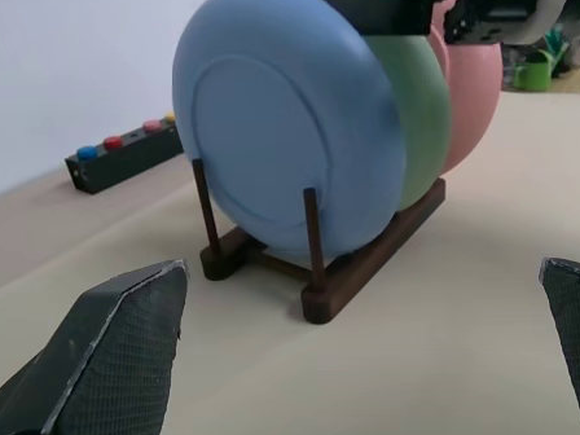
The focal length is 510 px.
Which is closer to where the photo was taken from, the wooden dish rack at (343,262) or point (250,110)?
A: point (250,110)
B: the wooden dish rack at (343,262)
A: point (250,110)

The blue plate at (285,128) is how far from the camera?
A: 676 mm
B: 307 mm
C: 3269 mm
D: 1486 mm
B: 307 mm

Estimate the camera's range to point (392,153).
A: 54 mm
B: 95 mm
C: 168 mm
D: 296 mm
D: 296 mm

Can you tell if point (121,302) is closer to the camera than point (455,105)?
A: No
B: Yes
B: Yes

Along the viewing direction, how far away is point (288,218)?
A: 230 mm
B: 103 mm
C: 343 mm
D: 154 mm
C: 343 mm

